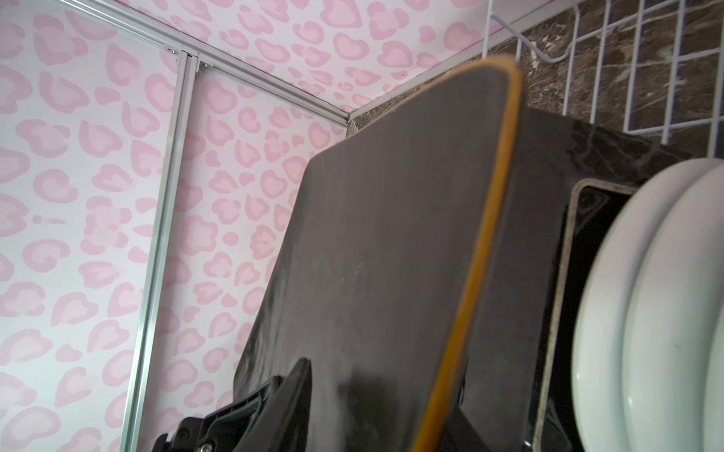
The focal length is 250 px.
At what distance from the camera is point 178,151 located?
21.24 inches

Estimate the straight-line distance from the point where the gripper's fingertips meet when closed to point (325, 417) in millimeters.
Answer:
23

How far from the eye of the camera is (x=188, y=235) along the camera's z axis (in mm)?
586

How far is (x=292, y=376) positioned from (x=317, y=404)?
3.5 cm

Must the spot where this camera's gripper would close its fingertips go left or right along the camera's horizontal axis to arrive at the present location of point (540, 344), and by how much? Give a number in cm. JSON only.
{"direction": "right", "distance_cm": 9.5}

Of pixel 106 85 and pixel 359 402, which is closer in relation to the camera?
pixel 359 402

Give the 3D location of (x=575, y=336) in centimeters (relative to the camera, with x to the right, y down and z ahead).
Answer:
(11.0, 5.2, 12.8)

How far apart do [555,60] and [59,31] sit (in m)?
0.81

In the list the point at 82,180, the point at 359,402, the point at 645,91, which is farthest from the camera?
the point at 82,180

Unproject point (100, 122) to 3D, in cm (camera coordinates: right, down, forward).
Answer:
(-50.4, -19.1, 49.1)

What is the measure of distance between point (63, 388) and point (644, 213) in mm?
858

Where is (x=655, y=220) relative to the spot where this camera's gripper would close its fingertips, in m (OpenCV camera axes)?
(0.145, -0.053, 0.029)

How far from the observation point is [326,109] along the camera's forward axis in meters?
0.72

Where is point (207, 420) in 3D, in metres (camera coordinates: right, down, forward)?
(-0.098, 0.117, 0.163)

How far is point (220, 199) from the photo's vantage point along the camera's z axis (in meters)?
0.62

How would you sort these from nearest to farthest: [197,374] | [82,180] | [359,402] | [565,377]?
[359,402]
[565,377]
[82,180]
[197,374]

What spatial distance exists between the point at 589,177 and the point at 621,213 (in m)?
0.02

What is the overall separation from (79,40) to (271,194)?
0.43 metres

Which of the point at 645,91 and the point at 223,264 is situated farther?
the point at 223,264

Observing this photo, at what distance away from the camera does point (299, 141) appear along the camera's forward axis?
0.72 metres

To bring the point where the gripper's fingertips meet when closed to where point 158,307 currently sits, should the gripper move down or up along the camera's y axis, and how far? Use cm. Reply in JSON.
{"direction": "down", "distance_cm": 10.9}

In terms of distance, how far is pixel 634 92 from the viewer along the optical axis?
0.26 meters

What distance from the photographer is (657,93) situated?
0.24m

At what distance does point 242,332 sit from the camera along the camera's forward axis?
670mm

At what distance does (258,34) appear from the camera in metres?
0.50

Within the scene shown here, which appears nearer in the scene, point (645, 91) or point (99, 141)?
point (645, 91)

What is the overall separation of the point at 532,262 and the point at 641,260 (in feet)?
0.15
